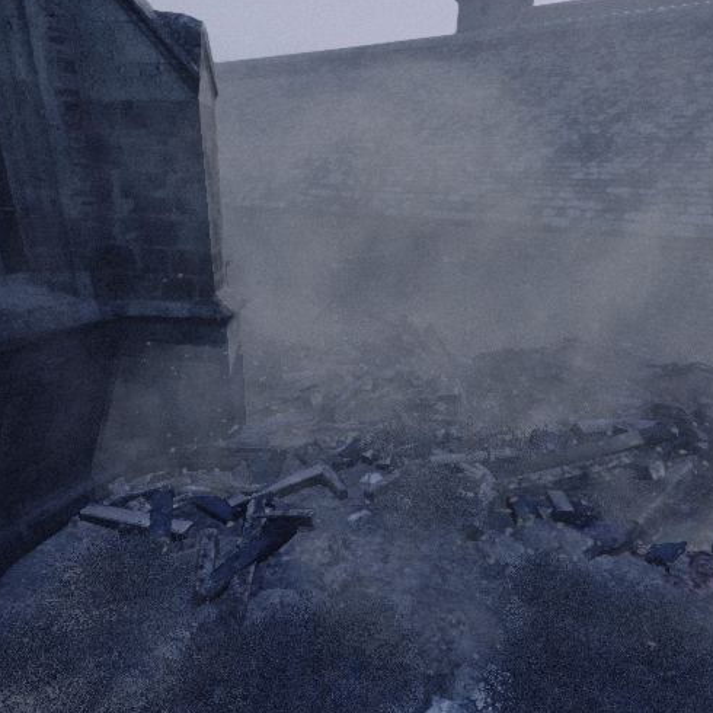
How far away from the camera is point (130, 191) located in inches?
208

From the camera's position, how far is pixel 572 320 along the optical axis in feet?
41.3

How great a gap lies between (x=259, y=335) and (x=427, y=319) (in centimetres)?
541

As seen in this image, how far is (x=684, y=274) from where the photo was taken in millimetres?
11029

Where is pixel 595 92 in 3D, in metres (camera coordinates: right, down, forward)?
(7.11, -7.85, 13.75)

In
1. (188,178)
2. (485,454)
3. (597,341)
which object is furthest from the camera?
(597,341)

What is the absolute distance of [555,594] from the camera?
427 centimetres

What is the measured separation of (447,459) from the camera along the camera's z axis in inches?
261

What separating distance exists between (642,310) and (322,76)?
16086mm

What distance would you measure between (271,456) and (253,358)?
416 centimetres

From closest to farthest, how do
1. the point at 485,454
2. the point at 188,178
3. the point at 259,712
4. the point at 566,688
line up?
the point at 259,712 → the point at 566,688 → the point at 188,178 → the point at 485,454

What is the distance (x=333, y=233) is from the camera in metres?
15.4

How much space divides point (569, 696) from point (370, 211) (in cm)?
1304

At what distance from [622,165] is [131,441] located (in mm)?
13146

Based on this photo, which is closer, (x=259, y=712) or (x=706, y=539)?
(x=259, y=712)

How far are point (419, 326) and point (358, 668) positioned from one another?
29.3 ft

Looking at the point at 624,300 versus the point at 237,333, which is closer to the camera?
the point at 237,333

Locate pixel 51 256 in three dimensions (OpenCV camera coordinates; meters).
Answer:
(-3.34, -1.10, 5.13)

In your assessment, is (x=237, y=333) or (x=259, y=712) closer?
(x=259, y=712)

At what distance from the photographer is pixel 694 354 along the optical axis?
10.6 m

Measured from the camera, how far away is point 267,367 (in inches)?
378

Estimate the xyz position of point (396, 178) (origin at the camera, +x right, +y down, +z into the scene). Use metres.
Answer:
(1.27, -5.68, 14.78)

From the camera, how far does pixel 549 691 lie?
3.49 meters
